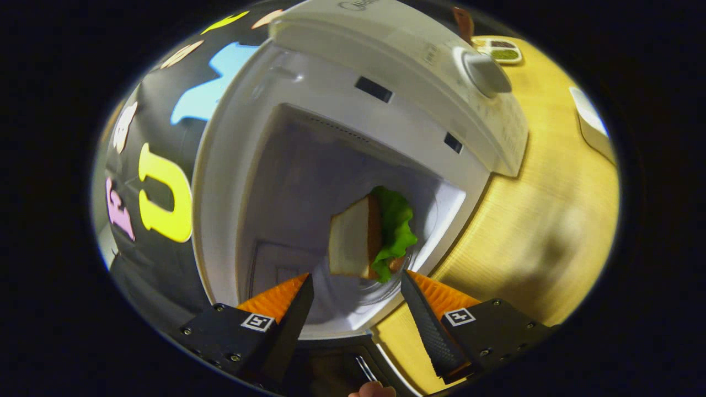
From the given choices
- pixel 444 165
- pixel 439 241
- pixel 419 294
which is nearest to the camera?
pixel 419 294

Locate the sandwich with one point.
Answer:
(368,234)

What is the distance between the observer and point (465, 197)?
15.0cm

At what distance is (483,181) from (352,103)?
0.160 meters

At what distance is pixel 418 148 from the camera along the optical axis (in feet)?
0.354

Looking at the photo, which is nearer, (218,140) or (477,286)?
(218,140)

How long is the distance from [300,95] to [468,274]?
0.801 ft

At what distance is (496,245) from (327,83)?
22.3 cm

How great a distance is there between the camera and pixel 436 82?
2.46 inches

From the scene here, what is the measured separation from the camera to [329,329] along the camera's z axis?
0.691 feet

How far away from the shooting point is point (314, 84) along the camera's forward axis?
69 millimetres

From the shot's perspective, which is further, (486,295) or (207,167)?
(486,295)

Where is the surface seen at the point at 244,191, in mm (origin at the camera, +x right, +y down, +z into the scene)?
(-58, -6, 82)

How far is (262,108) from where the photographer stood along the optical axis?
0.065 metres

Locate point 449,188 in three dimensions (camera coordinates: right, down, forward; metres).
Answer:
(0.102, -0.016, 0.166)

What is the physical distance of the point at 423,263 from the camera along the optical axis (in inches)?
7.15

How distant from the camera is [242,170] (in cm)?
7.6

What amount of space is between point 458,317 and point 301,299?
10.1 centimetres
